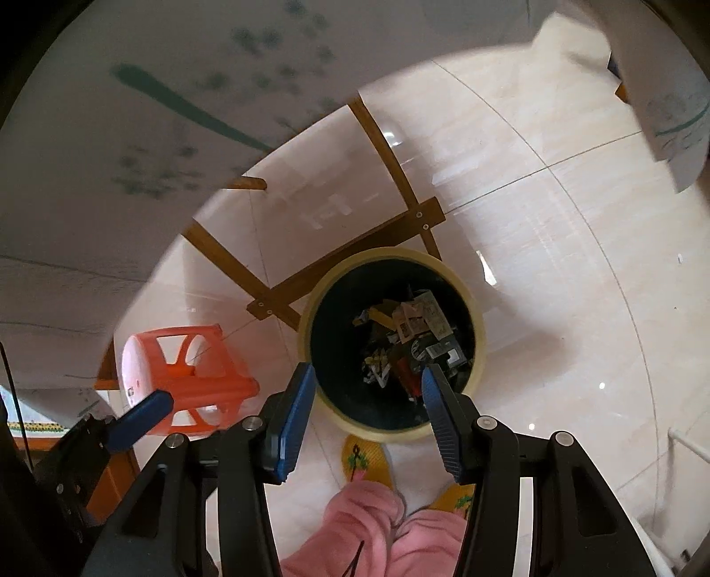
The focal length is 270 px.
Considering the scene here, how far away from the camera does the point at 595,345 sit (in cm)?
44.7

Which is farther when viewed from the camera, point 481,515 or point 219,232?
point 219,232

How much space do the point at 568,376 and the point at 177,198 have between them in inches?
26.43

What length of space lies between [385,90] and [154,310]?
1.367 metres

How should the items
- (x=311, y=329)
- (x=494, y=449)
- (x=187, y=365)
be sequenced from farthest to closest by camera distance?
(x=187, y=365)
(x=311, y=329)
(x=494, y=449)

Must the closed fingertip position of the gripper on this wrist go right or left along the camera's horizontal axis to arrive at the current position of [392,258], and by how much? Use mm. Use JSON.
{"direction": "right", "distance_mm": 36}

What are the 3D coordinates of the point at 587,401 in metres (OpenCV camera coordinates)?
(0.493, 0.217, 0.435)

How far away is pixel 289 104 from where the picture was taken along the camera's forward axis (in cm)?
7.0

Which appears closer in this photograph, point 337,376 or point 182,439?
point 182,439

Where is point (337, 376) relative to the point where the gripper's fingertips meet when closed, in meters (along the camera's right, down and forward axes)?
(-0.051, 0.086, 0.320)

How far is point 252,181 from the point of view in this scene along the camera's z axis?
776 millimetres

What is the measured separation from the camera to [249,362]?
0.778m

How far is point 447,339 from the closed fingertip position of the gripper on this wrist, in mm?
344

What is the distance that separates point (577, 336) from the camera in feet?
1.533

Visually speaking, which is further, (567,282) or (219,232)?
(219,232)

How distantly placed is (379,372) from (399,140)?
2.054ft

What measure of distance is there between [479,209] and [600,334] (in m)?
0.411

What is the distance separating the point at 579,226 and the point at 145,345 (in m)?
1.105

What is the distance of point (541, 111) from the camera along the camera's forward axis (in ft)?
1.750

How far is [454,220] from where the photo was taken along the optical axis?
0.599m

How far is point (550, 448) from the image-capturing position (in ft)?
0.217

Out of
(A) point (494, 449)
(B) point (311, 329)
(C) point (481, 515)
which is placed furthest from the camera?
(B) point (311, 329)

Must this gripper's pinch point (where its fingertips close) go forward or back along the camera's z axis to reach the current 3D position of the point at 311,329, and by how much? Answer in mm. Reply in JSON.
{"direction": "forward", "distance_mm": 285}

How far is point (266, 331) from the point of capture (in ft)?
2.497

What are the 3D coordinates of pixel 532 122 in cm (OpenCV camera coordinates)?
(47.4, -51.7, 54.4)

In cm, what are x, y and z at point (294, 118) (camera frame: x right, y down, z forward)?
(-2.5, -6.6, 7.8)

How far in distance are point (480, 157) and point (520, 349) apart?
0.484 m
